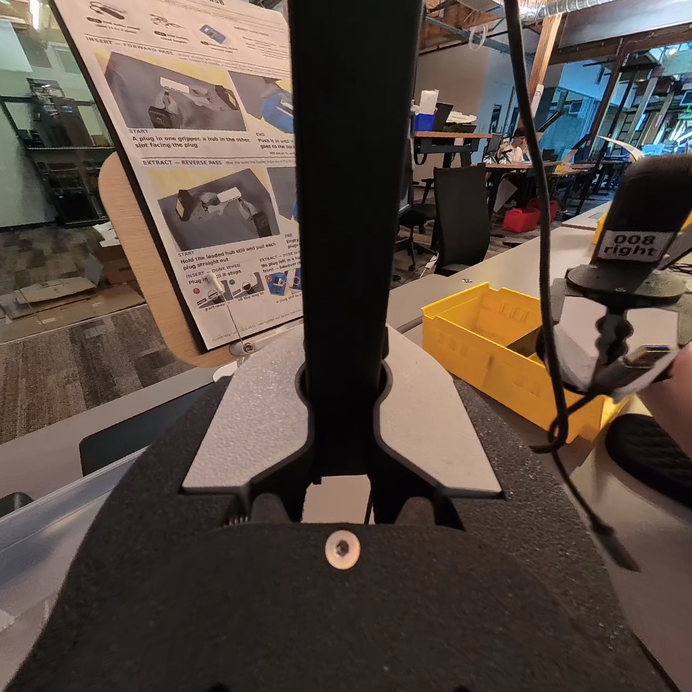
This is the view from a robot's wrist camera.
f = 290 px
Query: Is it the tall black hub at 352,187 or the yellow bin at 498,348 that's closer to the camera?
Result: the tall black hub
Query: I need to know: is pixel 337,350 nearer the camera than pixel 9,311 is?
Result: yes
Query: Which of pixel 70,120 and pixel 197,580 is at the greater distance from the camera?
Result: pixel 70,120
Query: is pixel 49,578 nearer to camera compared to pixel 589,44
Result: yes
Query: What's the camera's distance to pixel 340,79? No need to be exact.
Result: 49 mm
